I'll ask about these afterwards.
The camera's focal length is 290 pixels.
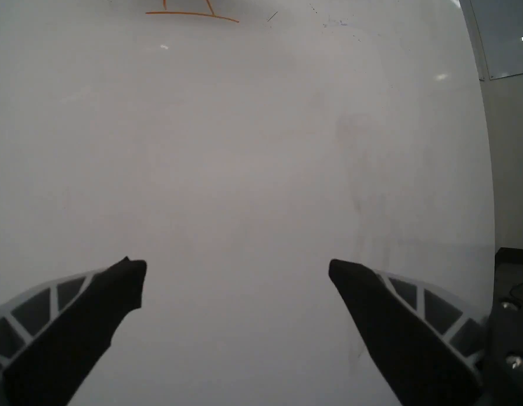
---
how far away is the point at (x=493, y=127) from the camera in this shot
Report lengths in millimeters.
Roughly 1696mm

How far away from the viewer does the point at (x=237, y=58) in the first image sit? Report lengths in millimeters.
Roughly 307mm

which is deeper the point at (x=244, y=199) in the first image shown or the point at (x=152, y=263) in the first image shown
The point at (x=244, y=199) in the first image shown

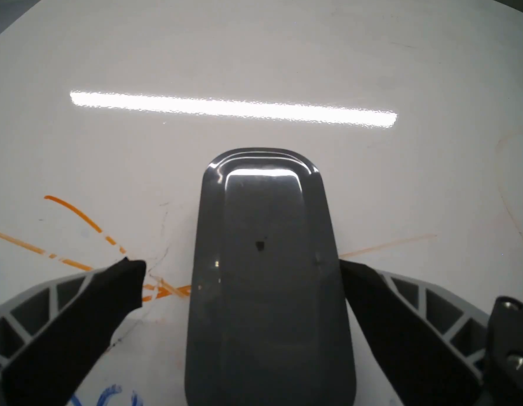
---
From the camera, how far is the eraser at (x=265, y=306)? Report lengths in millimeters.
Roughly 96mm

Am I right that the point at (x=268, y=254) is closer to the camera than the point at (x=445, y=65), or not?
Yes

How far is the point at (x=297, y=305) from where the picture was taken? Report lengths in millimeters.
Roughly 97mm

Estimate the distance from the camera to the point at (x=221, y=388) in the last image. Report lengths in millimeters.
Roughly 83mm

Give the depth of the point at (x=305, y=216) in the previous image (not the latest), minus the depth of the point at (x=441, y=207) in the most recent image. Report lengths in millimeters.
199mm

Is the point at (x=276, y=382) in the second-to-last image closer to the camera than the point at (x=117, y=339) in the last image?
No

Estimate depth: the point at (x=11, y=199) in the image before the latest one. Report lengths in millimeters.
Roughly 190mm

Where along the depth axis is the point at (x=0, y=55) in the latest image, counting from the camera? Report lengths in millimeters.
Roughly 223mm

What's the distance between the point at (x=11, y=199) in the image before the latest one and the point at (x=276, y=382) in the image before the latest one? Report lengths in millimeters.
Roughly 339mm

